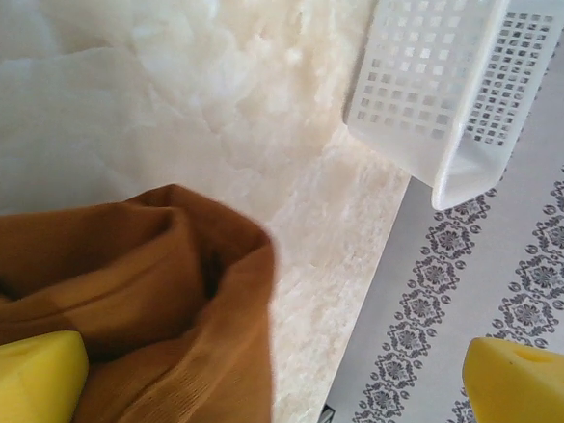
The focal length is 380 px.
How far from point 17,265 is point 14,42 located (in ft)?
0.27

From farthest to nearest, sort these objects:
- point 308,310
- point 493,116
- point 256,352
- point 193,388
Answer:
point 493,116 > point 308,310 > point 256,352 > point 193,388

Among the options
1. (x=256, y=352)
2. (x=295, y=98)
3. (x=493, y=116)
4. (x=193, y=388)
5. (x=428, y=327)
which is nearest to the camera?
(x=193, y=388)

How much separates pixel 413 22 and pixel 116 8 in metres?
0.21

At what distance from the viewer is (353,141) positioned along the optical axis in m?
0.37

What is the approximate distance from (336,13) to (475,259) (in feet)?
1.48

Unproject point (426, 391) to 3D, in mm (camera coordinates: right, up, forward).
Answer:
(234, -291, 610)

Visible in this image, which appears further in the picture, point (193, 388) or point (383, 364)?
point (383, 364)

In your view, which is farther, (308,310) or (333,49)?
(308,310)

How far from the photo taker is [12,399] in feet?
0.23

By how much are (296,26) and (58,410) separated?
0.786 feet

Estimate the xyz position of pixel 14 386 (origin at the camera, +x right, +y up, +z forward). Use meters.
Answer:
(-0.051, -0.033, 0.070)

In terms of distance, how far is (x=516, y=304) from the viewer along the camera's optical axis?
54.8 cm

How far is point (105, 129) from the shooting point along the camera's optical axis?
0.17 metres

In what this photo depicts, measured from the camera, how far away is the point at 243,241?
111 mm

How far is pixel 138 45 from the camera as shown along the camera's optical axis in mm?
167

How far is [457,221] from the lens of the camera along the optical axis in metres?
0.59

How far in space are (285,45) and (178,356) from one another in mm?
214

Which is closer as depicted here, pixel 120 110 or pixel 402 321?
pixel 120 110

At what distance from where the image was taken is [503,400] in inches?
3.19

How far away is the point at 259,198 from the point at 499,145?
40.4cm

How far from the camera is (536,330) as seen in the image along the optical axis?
0.53 m

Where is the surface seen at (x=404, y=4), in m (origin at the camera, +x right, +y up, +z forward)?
(0.092, 0.156, 0.287)
